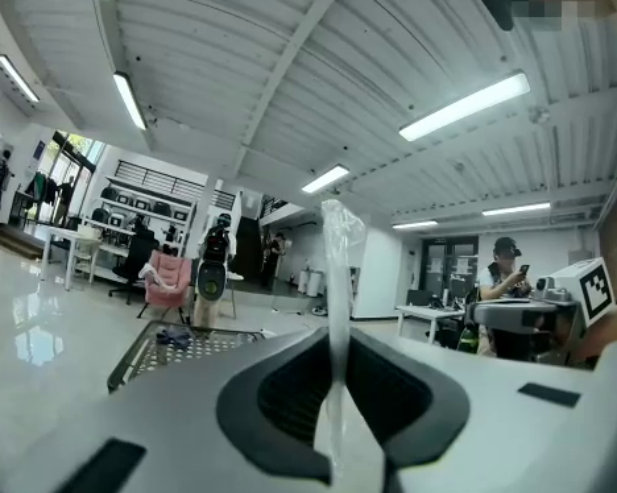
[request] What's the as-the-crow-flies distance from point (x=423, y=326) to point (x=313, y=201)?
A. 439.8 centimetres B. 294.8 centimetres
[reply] A
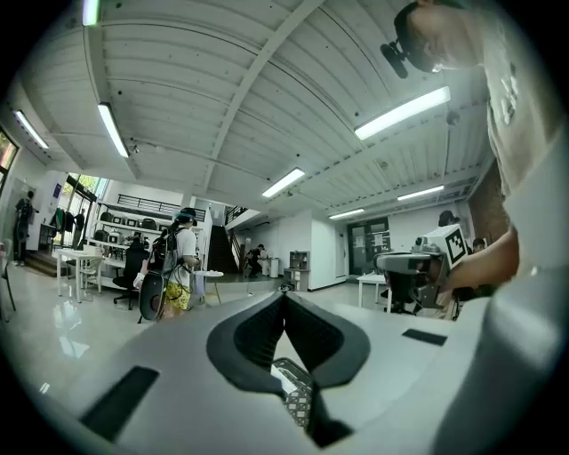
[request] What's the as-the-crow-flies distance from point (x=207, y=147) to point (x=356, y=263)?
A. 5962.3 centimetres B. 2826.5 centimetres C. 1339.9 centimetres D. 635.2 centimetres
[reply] D
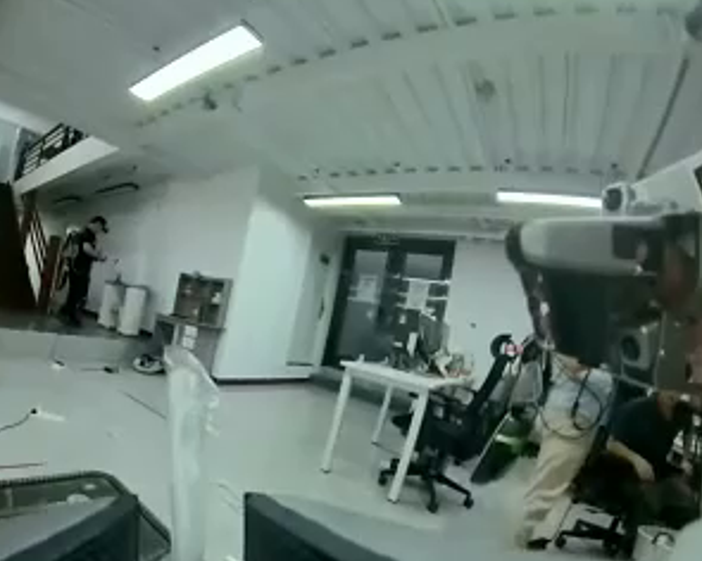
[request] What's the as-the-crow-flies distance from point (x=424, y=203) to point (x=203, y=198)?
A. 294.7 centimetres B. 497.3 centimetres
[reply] A
